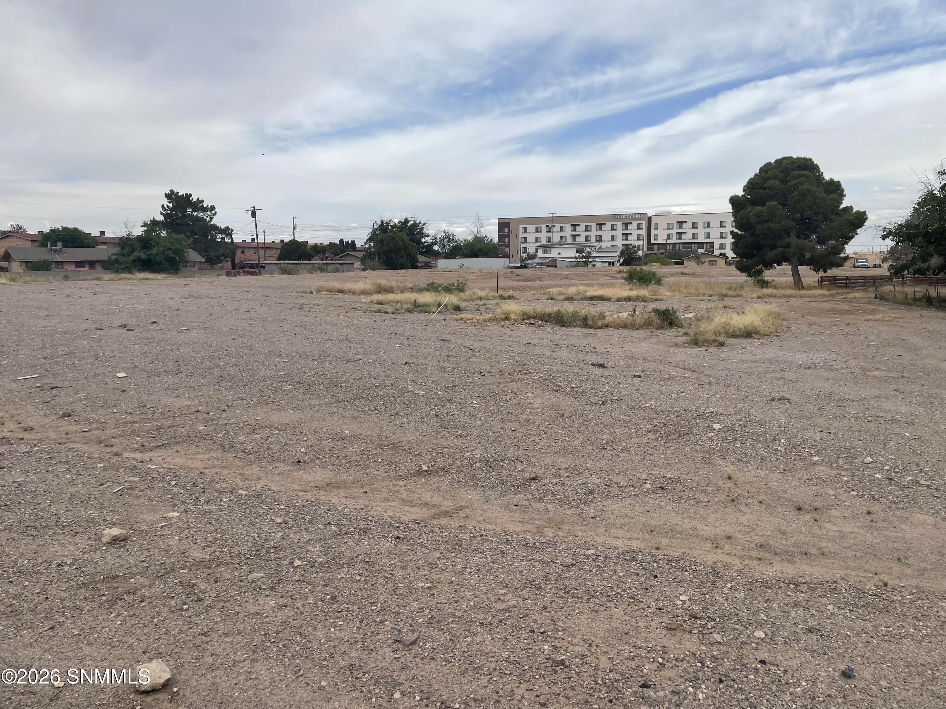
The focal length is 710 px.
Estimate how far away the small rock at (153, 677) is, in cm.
271.3
